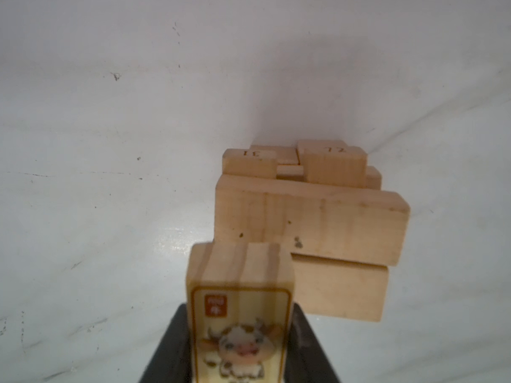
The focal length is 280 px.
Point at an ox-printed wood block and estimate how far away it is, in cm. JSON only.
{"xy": [239, 275], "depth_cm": 7.5}
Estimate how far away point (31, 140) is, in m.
0.21
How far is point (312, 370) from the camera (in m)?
0.07
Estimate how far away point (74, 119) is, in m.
0.20
